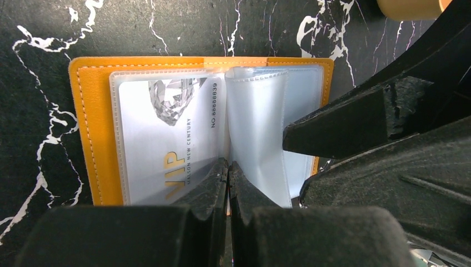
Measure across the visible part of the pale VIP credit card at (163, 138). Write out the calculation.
Real size ~ 5.4 cm
Edge pixels: (122, 141), (222, 136)
Apparent size = sqrt((222 - 122)**2 + (141 - 136)**2) = 100 px
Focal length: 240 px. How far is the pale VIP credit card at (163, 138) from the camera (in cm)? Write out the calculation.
Depth = focal length * real size / apparent size = 240 * 5.4 / 100 = 13.0 cm
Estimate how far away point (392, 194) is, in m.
0.09
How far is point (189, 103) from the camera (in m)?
0.12
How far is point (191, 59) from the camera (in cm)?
12.0
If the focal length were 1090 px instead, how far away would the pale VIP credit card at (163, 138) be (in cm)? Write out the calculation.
Depth = focal length * real size / apparent size = 1090 * 5.4 / 100 = 58.9 cm
